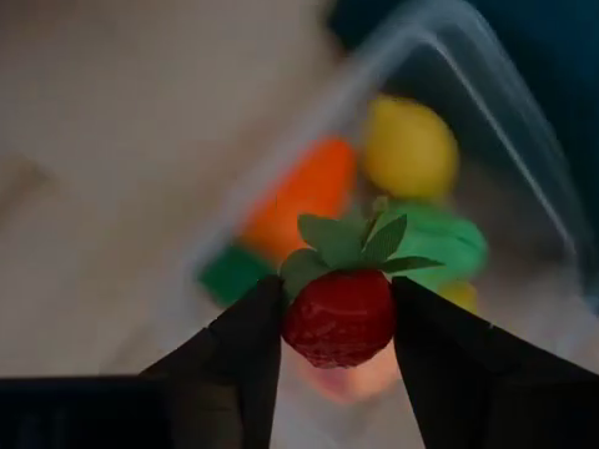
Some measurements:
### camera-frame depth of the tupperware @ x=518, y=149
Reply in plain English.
Looking through the camera, the tupperware @ x=518, y=149 is about 196mm away.

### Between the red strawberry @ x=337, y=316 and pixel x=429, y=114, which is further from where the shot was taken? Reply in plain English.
Of the pair pixel x=429, y=114 and the red strawberry @ x=337, y=316, the one farther out is pixel x=429, y=114.

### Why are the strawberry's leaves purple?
The strawberry's leaves aren't purple; they are green.

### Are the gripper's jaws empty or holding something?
The gripper's jaws are closed around an item, so they are not empty.

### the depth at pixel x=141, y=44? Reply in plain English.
Along the camera's viewing axis, pixel x=141, y=44 is 177mm out.

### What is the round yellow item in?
The round yellow item is in a clear plastic container.

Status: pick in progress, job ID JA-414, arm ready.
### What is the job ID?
JA-414

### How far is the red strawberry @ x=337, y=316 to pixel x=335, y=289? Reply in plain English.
Measured in 3D, the distance from the red strawberry @ x=337, y=316 to pixel x=335, y=289 is 6mm.

